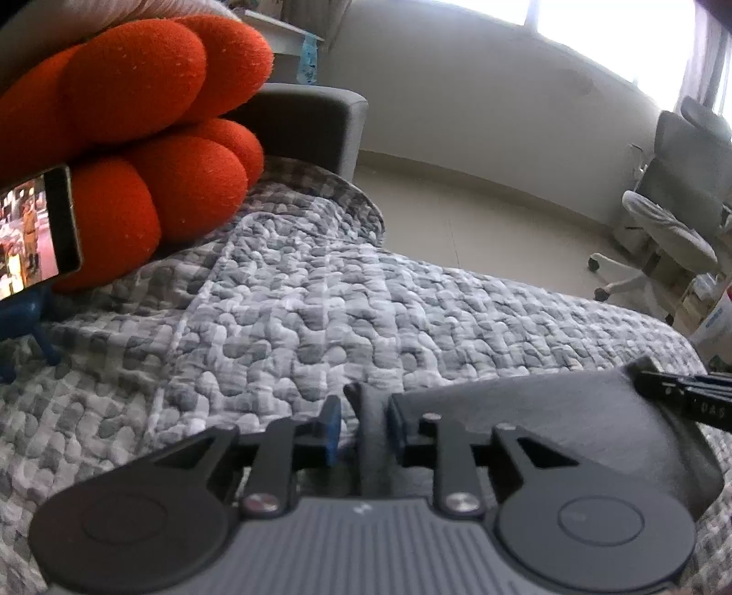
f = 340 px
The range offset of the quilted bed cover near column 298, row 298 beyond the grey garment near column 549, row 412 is 74 mm.
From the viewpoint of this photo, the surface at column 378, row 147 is 1865 mm away.
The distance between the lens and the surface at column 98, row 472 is 139 mm.
